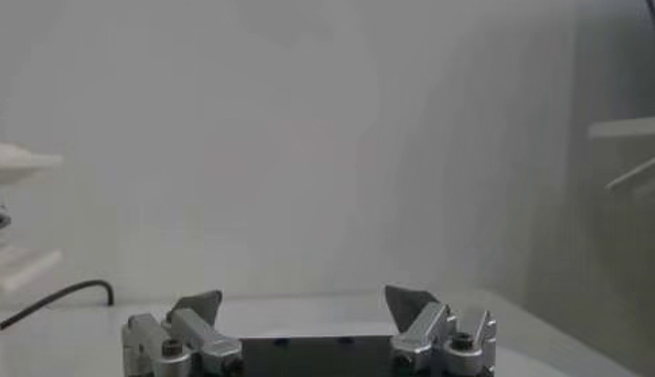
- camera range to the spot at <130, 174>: 54 cm
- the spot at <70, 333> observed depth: 46 cm
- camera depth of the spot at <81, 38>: 51 cm
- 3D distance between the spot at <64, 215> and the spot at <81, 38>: 21 cm
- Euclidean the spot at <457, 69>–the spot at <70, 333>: 57 cm
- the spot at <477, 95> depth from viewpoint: 61 cm
